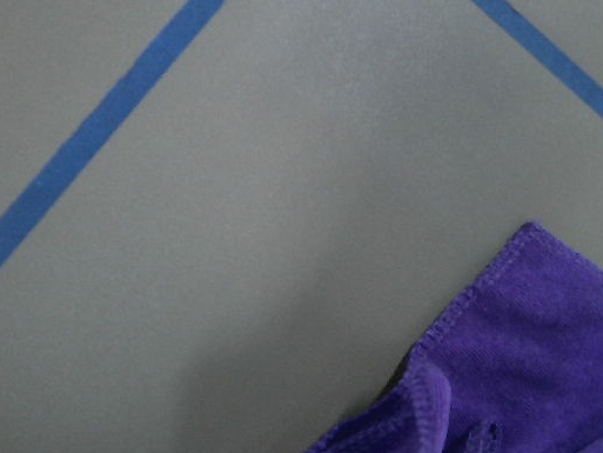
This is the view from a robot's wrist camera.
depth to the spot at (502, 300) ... 20.1cm
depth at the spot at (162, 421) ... 18.3cm
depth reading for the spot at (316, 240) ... 19.6cm
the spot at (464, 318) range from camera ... 19.9cm
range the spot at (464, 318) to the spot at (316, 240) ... 6.2cm
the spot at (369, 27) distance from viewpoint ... 20.3cm
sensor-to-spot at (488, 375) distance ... 19.7cm
